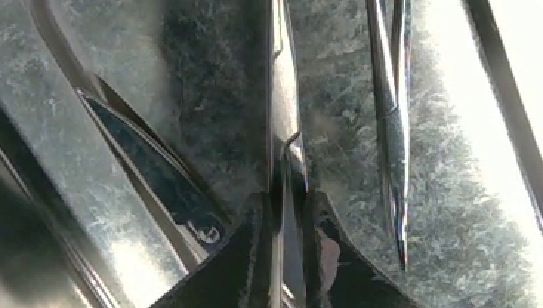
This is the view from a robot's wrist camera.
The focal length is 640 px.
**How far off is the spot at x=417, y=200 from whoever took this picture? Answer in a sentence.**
Judging by eye, the spot at x=417, y=200 is 16.0 centimetres from the camera.

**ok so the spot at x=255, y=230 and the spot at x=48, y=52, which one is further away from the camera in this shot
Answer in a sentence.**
As for the spot at x=255, y=230 and the spot at x=48, y=52, the farther away is the spot at x=48, y=52.

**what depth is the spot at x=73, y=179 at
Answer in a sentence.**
From the viewpoint of this photo, the spot at x=73, y=179 is 15.6 centimetres away.

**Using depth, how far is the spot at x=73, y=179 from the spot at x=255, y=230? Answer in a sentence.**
Measured point to point, the spot at x=73, y=179 and the spot at x=255, y=230 are 6.1 centimetres apart.

